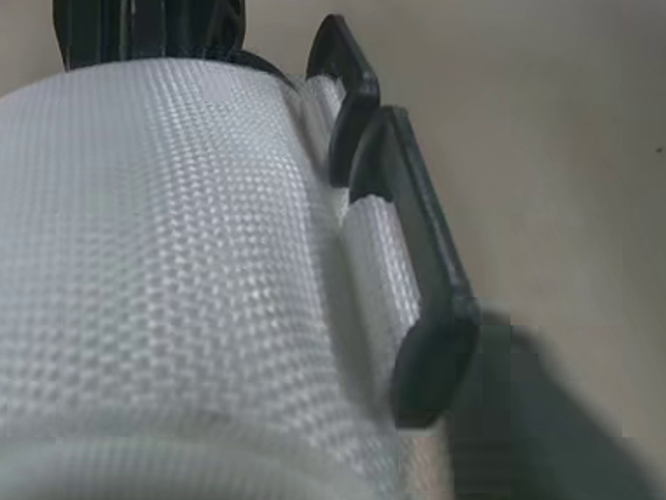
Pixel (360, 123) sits 0.101 m from the camera.
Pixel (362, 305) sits 0.073 m from the camera.
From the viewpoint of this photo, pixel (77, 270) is 0.066 m away.
